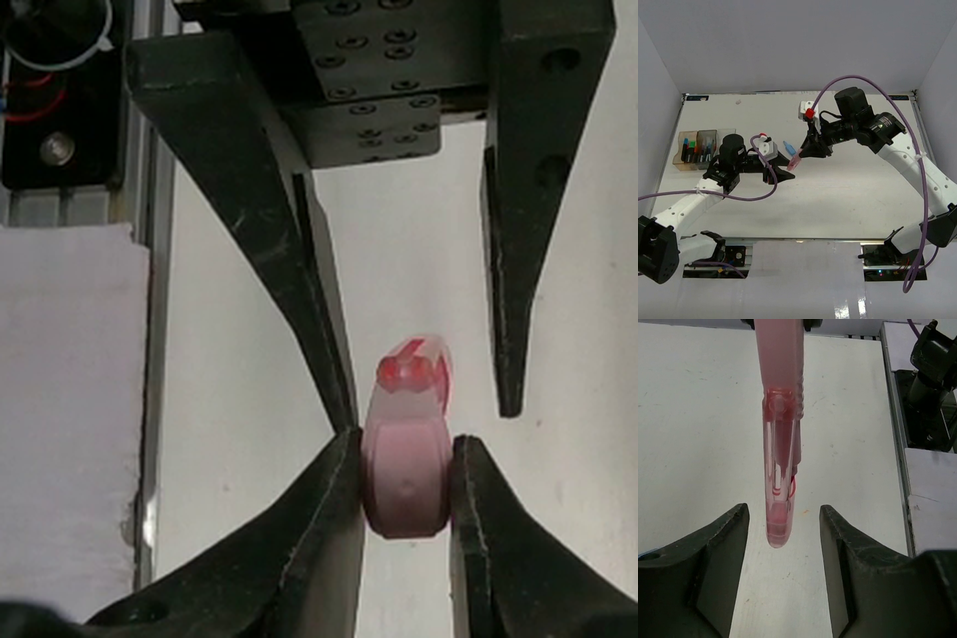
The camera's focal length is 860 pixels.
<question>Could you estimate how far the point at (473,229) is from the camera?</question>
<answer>approx. 18.4 in</answer>
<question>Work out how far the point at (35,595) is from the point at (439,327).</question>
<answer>approx. 9.9 in</answer>
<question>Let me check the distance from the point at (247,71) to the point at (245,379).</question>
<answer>approx. 12.4 in</answer>
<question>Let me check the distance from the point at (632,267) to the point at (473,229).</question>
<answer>approx. 3.5 in</answer>
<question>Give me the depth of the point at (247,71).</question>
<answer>approx. 6.7 in</answer>
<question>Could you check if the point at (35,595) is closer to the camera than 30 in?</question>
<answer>yes</answer>
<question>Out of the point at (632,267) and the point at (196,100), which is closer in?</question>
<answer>the point at (196,100)</answer>
